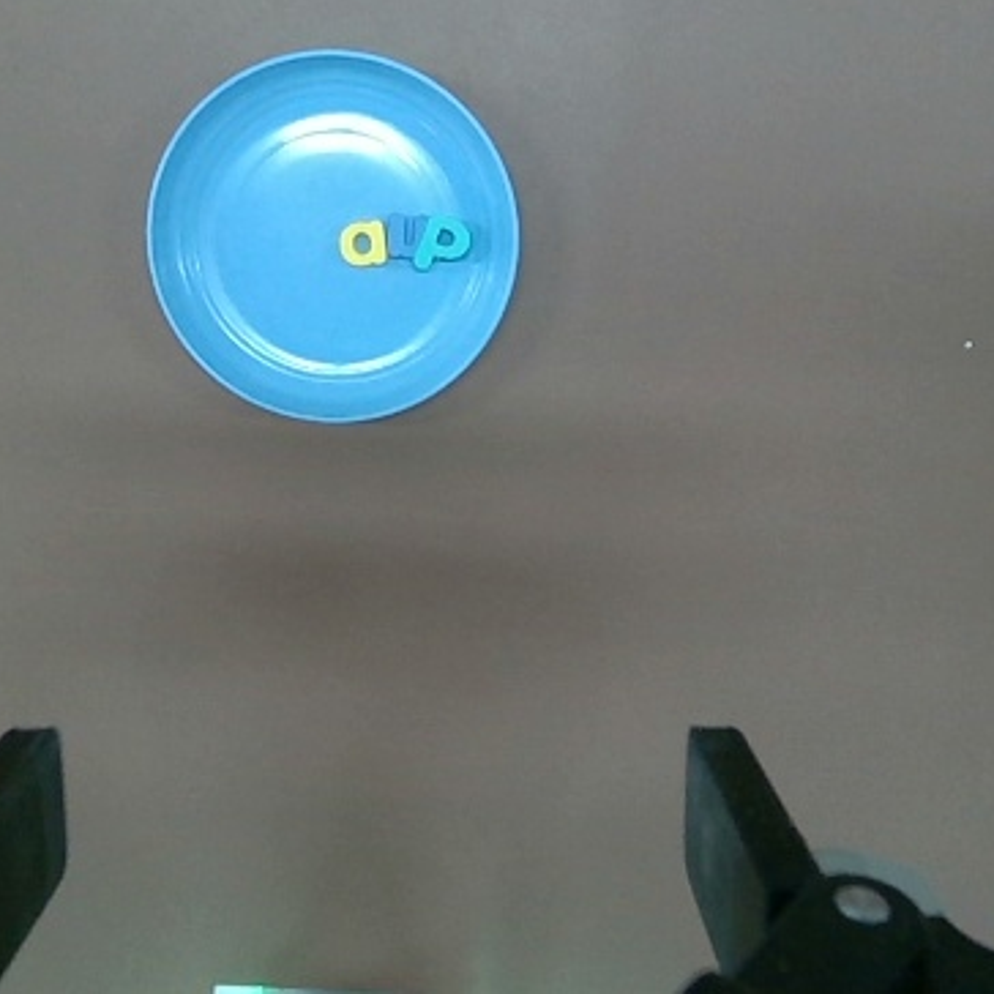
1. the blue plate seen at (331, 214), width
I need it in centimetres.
19.6 cm
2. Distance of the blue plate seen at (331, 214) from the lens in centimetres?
57.9 cm
